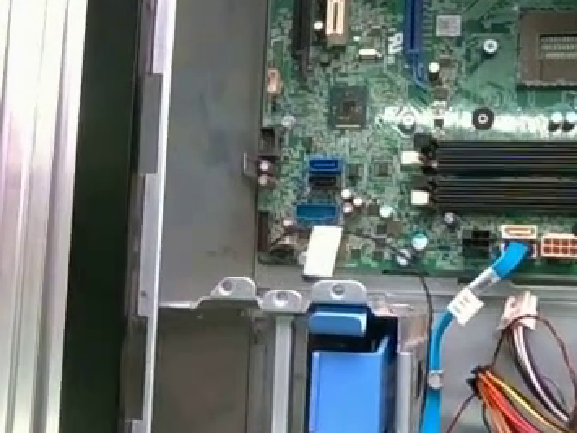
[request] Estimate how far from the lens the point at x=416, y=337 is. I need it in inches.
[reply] 9.5 in
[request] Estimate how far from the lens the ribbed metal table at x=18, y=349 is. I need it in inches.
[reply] 16.1 in
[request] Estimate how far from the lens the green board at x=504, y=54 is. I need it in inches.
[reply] 13.2 in
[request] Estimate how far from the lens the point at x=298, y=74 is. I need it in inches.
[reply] 14.3 in
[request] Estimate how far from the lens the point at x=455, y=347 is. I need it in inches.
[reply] 12.9 in
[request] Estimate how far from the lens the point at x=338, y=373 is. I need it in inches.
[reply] 7.7 in
